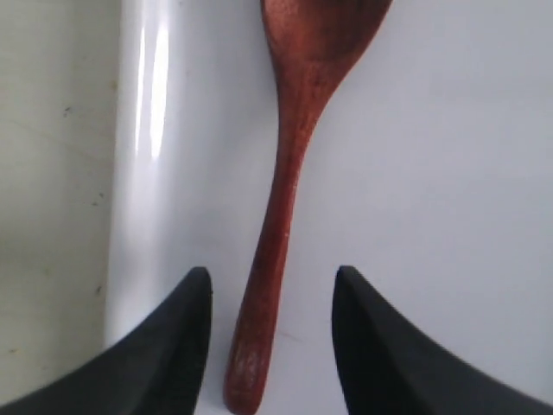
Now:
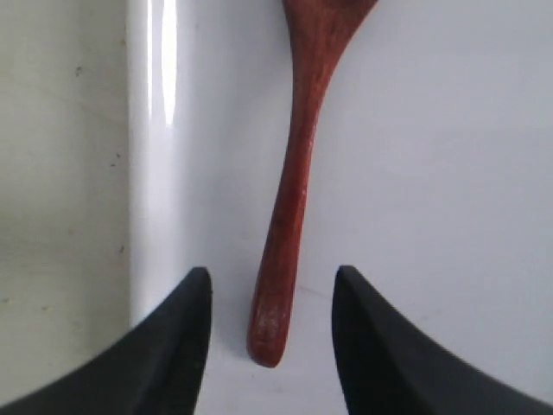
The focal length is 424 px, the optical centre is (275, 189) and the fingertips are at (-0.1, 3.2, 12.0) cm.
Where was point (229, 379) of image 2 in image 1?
out of view
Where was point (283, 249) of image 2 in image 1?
[264, 293]
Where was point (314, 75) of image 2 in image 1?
[299, 123]
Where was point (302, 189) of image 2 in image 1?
[285, 232]
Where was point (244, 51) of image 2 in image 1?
[232, 98]
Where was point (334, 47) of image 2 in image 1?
[319, 98]
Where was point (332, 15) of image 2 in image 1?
[317, 68]
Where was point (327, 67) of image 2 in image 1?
[311, 115]
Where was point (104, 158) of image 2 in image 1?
[87, 195]
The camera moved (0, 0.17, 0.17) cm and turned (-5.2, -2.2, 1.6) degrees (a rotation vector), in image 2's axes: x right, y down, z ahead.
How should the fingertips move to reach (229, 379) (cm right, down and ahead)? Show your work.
In image 1: out of view, so can't triangulate
Depth ≈ 17.4 cm
Right of the camera = (x - centre x) · depth / focal length = (229 - 275) · 17.4 / 424 = -1.9 cm
Down from the camera = (y - centre y) · depth / focal length = (379 - 189) · 17.4 / 424 = 7.8 cm
From the fingertips = (right, down, depth) - fingertips = (-1.9, 7.8, 17.4) - (-0.1, 3.2, 12.0) = (-1.8, 4.6, 5.4) cm
Would the fingertips close on that exact spot? no
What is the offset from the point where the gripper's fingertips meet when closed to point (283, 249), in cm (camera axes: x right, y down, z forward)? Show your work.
In image 1: (264, 293)
Lens distortion: small
Without the rotation = (264, 293) rotated by (5.2, 2.2, -1.6) degrees = (283, 253)
Disparity in y = 253 - 249 = 4 px, too small to triangulate
Depth ≈ 15.6 cm
Right of the camera = (x - centre x) · depth / focal length = (283 - 275) · 15.6 / 424 = 0.3 cm
Down from the camera = (y - centre y) · depth / focal length = (249 - 189) · 15.6 / 424 = 2.2 cm
From the fingertips = (right, down, depth) - fingertips = (0.3, 2.2, 15.6) - (-0.1, 3.2, 12.0) = (0.4, -1.0, 3.6) cm
Would the fingertips close on that exact spot? no
